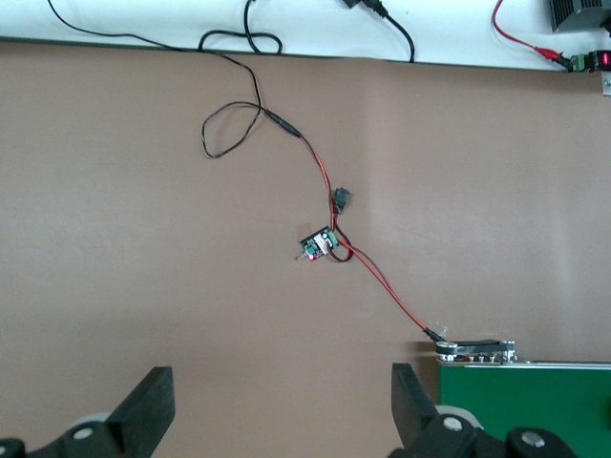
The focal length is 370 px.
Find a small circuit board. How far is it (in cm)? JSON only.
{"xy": [317, 245], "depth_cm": 55.6}
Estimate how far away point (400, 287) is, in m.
0.563
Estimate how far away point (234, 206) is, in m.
0.565
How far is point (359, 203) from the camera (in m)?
0.572
